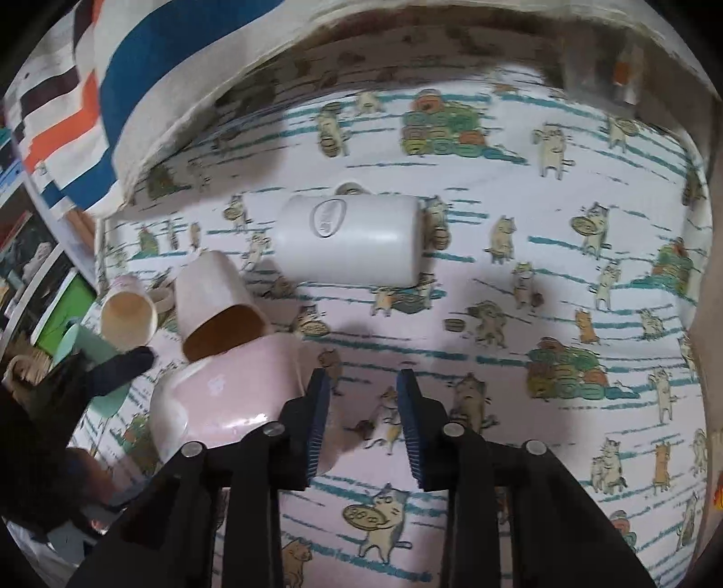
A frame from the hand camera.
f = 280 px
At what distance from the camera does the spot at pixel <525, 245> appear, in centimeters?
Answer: 21.8
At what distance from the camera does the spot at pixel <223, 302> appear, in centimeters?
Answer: 17.6
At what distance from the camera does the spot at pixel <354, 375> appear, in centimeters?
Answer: 19.6
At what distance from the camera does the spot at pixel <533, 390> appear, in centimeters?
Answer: 15.9
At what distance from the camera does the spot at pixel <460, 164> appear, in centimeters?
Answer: 20.8
